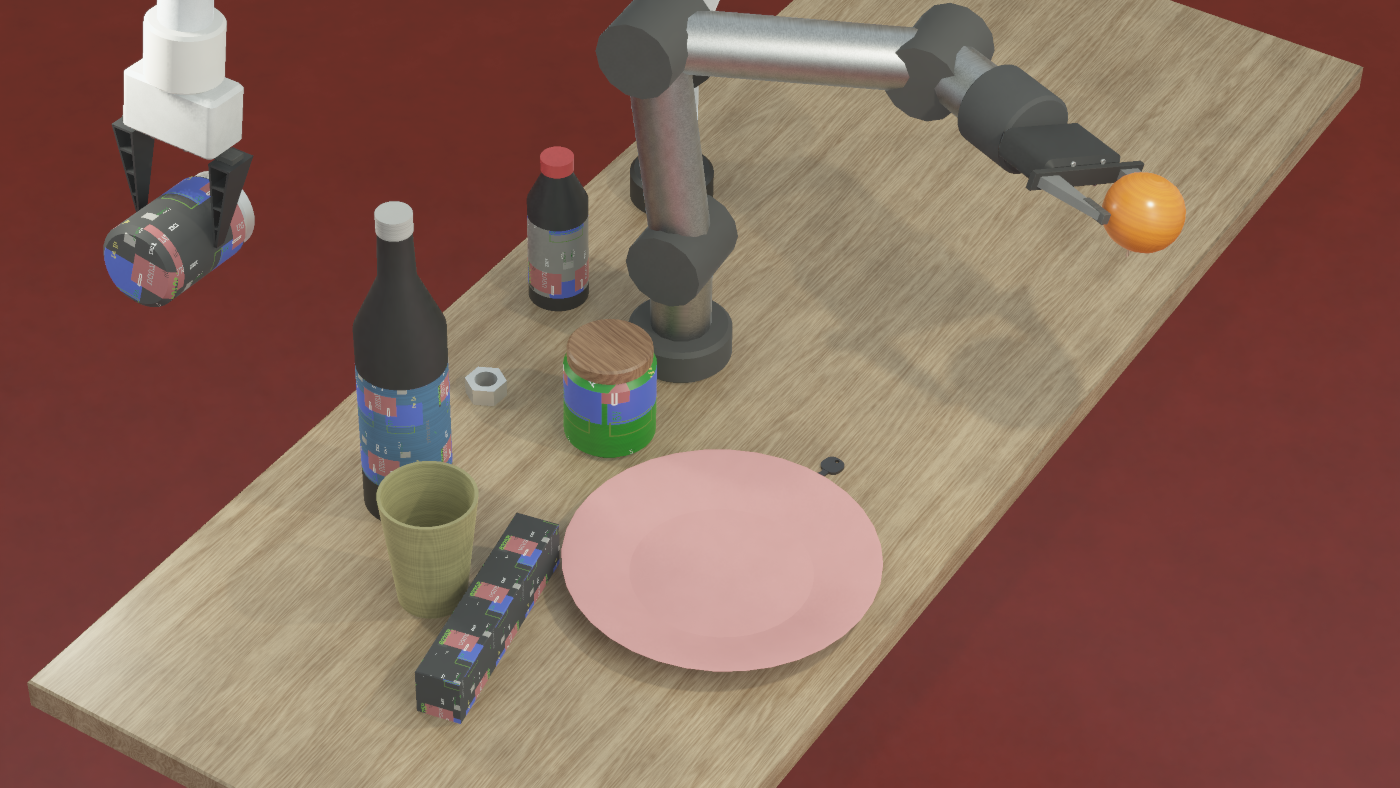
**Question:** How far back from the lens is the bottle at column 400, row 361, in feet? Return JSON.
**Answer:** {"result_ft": 8.2}

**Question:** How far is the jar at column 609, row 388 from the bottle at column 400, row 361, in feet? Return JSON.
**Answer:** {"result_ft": 0.7}

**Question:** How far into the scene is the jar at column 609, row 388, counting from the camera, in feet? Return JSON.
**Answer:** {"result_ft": 8.6}

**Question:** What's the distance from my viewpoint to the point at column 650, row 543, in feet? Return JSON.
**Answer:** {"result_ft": 8.5}

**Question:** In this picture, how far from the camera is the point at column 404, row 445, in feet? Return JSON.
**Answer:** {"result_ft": 8.4}

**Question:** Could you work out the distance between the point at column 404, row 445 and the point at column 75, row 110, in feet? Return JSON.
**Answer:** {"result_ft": 5.7}

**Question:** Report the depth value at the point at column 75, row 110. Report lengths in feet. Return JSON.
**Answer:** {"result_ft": 13.6}

